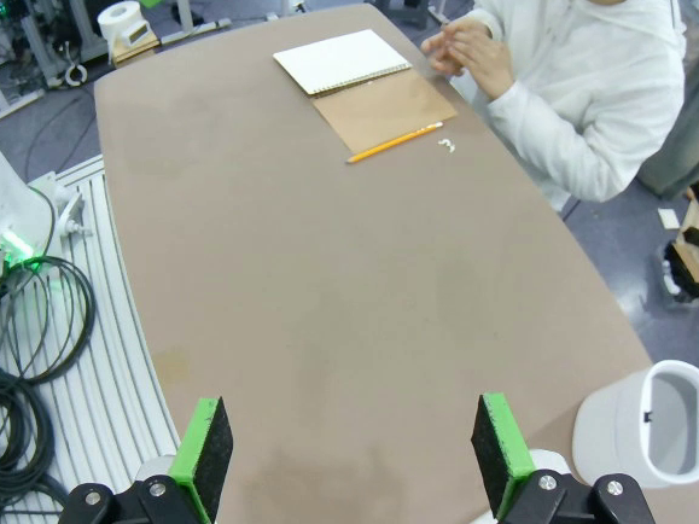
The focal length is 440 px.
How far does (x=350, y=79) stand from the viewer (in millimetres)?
704

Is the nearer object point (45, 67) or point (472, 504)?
point (472, 504)

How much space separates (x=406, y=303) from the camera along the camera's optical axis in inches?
20.81

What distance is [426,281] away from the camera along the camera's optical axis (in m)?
0.544

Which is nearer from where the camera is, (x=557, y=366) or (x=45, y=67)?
(x=557, y=366)

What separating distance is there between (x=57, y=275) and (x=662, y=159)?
2455 mm

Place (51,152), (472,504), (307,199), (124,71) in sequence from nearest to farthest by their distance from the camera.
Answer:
1. (472,504)
2. (307,199)
3. (124,71)
4. (51,152)

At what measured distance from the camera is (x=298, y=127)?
2.133ft

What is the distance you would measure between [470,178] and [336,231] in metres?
0.223

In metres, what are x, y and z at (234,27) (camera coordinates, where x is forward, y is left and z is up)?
(2.233, 0.664, 1.362)

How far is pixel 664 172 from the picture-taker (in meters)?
1.821

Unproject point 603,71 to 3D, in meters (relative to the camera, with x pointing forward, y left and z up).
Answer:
(0.553, -0.387, 0.299)

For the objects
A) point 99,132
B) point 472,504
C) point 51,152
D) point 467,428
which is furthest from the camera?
point 51,152

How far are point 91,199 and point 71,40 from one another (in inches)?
69.89

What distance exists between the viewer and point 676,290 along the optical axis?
1545mm

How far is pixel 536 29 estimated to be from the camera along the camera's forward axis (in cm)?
60.3

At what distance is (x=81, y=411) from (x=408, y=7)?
8.882 feet

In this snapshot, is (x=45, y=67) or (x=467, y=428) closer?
(x=467, y=428)

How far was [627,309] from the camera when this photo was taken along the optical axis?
160.2 cm

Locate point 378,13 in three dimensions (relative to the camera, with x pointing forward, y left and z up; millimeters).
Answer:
(835, -59, 531)

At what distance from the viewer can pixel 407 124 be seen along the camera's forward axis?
0.670m

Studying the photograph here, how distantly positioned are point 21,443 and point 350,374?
0.544 m

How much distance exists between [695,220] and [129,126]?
8.555 ft
